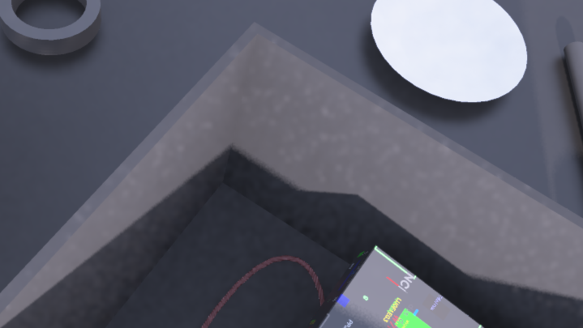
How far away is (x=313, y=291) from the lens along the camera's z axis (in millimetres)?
625

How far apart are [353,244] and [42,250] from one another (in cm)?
31.5

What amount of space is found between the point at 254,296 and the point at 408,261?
140 mm

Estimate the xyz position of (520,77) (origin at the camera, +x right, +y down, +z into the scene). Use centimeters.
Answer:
(26.4, -10.0, 79.4)

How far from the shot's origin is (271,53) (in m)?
0.490

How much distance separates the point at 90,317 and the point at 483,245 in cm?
30.2

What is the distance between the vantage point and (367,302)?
1.640 feet

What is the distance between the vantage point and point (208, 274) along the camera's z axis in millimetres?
613

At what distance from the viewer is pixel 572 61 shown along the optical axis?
82.9 centimetres

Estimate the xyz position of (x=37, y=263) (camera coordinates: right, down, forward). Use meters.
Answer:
(-0.138, 0.054, 0.366)

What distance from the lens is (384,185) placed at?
0.531 meters

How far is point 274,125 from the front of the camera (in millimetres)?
552

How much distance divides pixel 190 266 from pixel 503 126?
0.396 m

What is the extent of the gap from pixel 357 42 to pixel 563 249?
0.399 m

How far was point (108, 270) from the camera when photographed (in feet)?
1.577

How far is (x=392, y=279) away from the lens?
50.7 centimetres

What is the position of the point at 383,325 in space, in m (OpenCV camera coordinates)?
(0.067, 0.118, 0.497)
